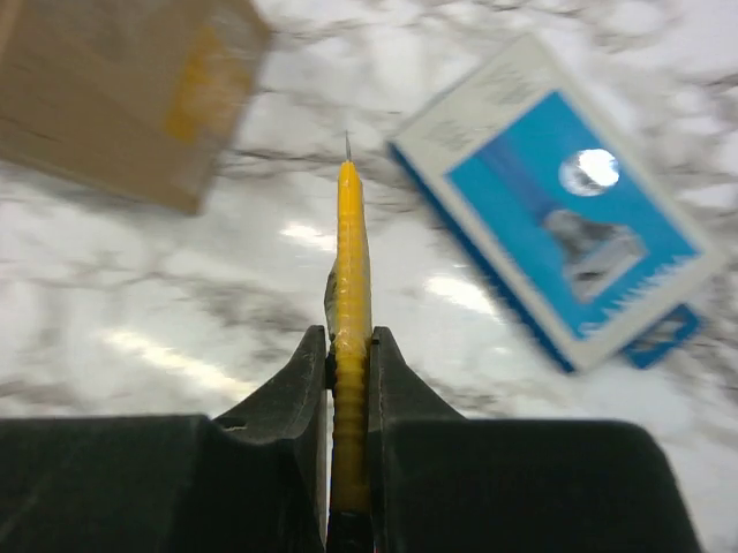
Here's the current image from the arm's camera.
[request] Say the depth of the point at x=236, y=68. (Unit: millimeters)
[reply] 296 millimeters or so.
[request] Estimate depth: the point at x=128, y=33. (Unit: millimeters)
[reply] 203 millimeters or so.
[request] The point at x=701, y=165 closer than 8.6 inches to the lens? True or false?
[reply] false
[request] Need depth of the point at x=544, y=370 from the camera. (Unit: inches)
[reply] The depth is 12 inches.
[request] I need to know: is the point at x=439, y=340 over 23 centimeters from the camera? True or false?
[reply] true
